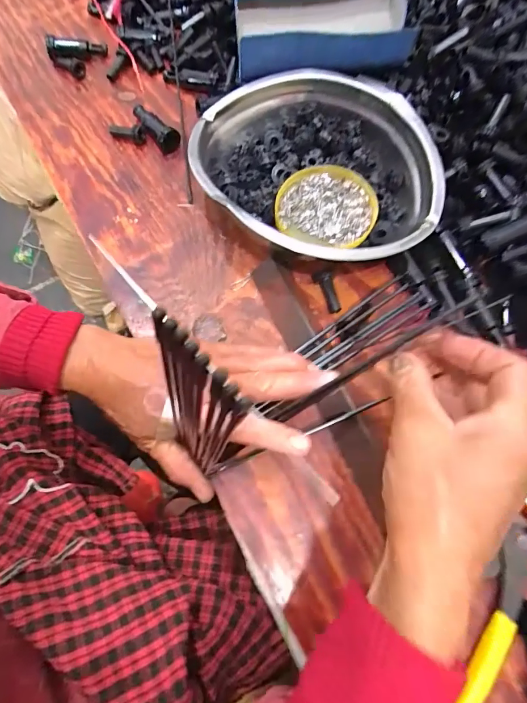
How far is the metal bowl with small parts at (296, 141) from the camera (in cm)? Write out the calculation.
Endpoints: (190, 166), (443, 166)
Actual size ≈ 22.6 cm
Size in the image = 443 - 190 = 253 px
Focal length ≈ 400 px
Distance from the camera = focal length * actual size / size in the image = 400 * 22.6 / 253 = 35.7 cm
